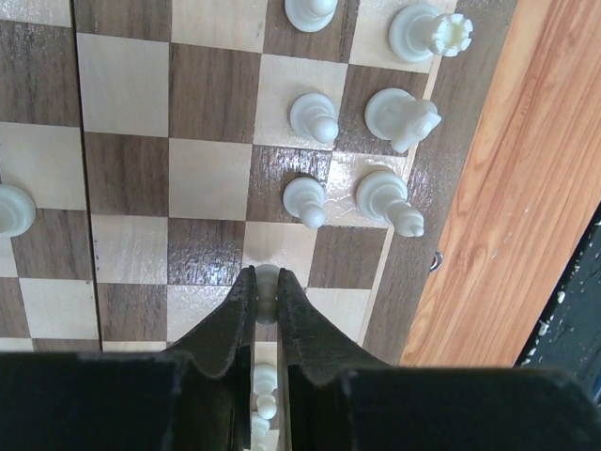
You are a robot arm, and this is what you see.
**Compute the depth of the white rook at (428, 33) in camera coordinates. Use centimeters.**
12 cm.

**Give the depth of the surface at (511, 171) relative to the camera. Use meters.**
0.20 m.

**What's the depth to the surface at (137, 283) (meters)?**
0.16 m.

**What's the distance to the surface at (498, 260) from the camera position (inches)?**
9 in.

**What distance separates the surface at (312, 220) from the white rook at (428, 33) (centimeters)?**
7 cm.

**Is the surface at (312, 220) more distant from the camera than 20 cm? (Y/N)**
N.

